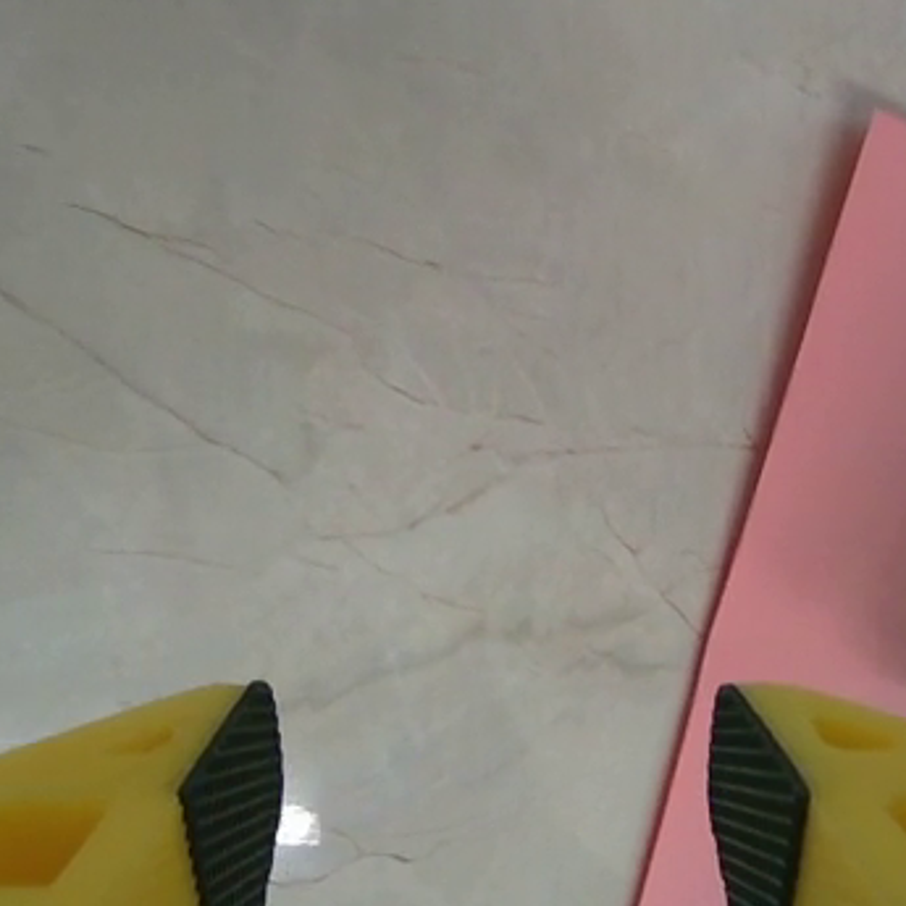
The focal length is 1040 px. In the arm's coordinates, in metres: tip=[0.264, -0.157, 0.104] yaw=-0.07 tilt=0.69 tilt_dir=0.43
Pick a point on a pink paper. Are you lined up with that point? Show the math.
Pink paper: pixel (852, 568)
Where the gripper would land, going straight down: (169, 509)
Gap right in the image ≈ 0.172 m
Gap up in the image ≈ -0.046 m
Image right, in the arm's axes = (cos(yaw), sin(yaw)) = (cos(-0.07), sin(-0.07)) = (0.998, -0.070)
Image up, in the arm's axes = (-sin(yaw), cos(yaw)) = (0.070, 0.998)
Move = gap right × image right + gap up × image up = 0.172 × (0.998, -0.070) + (-0.046) × (0.070, 0.998) = (0.168, -0.058) m
Target = tip + move = (0.264, -0.157) + (0.168, -0.058) = (0.432, -0.215) m
Length of the move = √(0.168² + (-0.058)²) = 0.178 m
Lined up (within 0.02 m)? 0.178 ≥ 0.02, so no
